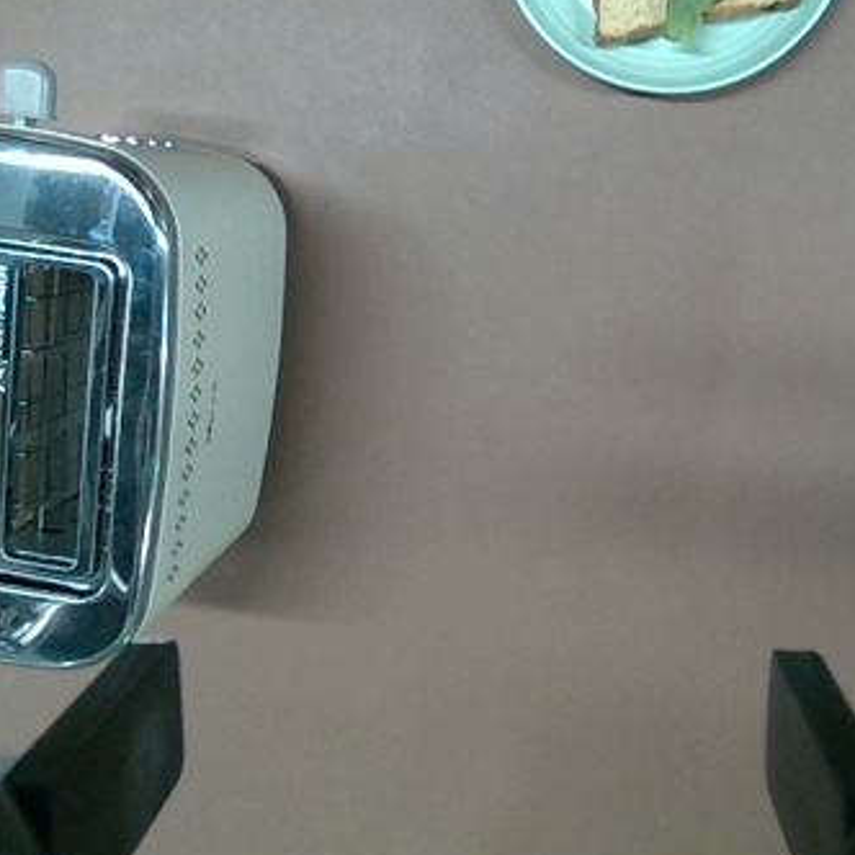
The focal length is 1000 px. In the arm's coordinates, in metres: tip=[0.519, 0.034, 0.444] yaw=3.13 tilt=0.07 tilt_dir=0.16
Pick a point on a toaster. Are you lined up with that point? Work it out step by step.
Toaster: pixel (122, 258)
Spot straight below the gripper: (572, 356)
Offset right in the picture: about -0.191 m
Offset up in the picture: about 0.068 m
Picture right, in the arm's axes = (cos(yaw), sin(yaw)) = (cos(3.13), sin(3.13)) = (-1.000, 0.012)
Picture up, in the arm's axes = (-sin(yaw), cos(yaw)) = (-0.012, -1.000)
Move = offset right * picture right + offset up * picture up = -0.191 * (-1.000, 0.012) + 0.068 * (-0.012, -1.000) = (0.190, -0.070) m
Goal = tip + move = (0.519, 0.034) + (0.190, -0.070) = (0.709, -0.036) m
Distance to move = sqrt(0.190^2 + (-0.070)^2) = 0.202 m
Lined up (within 0.02 m)? 0.202 >= 0.02, so no
